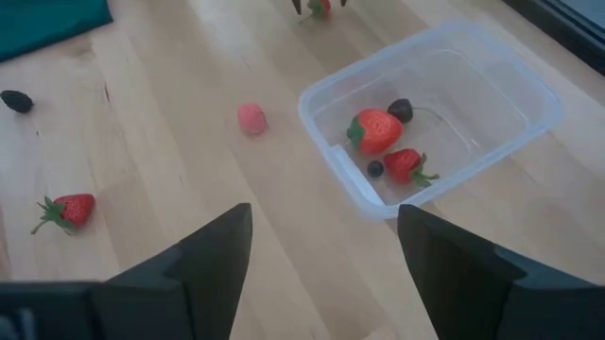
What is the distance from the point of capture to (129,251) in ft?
0.96

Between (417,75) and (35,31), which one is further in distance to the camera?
(35,31)

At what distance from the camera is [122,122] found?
0.35 metres

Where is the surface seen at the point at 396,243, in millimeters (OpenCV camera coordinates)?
(86, 67, 278)

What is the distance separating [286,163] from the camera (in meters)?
0.32

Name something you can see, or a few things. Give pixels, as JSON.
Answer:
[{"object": "clear tupperware", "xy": [435, 104]}]

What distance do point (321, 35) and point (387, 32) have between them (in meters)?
0.08

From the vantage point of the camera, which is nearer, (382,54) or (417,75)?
(382,54)

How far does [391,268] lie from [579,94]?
281 millimetres

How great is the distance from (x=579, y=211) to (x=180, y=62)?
45.8 cm

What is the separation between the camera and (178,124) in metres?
0.35

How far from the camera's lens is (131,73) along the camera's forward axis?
0.39 meters

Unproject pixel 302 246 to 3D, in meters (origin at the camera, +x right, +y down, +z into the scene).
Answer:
(0.001, 0.071, 0.283)

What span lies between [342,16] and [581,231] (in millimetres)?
347

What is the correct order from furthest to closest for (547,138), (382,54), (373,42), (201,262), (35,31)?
1. (35,31)
2. (373,42)
3. (547,138)
4. (382,54)
5. (201,262)

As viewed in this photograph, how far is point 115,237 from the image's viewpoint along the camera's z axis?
0.30 m

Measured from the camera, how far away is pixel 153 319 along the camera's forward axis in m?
0.05

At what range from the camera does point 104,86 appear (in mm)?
380
